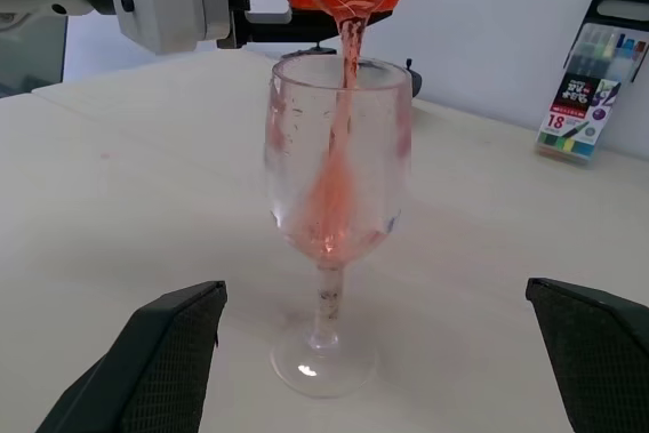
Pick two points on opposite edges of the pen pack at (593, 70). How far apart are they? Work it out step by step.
Physical size ≈ 7.5 cm
Edges: (567, 58), (626, 85)
Apparent size = √((626 - 567)² + (85 - 58)²) = 65 px
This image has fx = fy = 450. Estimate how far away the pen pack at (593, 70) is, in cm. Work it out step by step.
Depth = focal length · physical size / apparent size = 450 · 7.5 / 65 = 51.9 cm
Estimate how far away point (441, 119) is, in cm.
65.0
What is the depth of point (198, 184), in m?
0.438
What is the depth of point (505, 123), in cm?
65.5
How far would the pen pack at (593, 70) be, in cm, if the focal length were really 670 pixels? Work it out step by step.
Depth = focal length · physical size / apparent size = 670 · 7.5 / 65 = 77.3 cm
